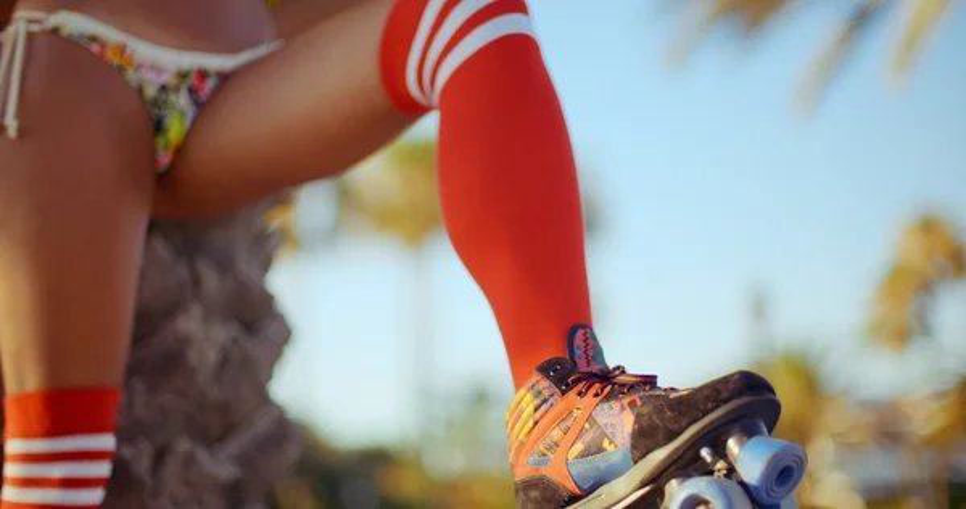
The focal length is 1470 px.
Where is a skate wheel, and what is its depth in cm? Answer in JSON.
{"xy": [771, 469], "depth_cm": 127.0}
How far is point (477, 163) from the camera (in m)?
1.544
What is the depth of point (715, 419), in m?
1.301
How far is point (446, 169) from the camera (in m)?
1.575
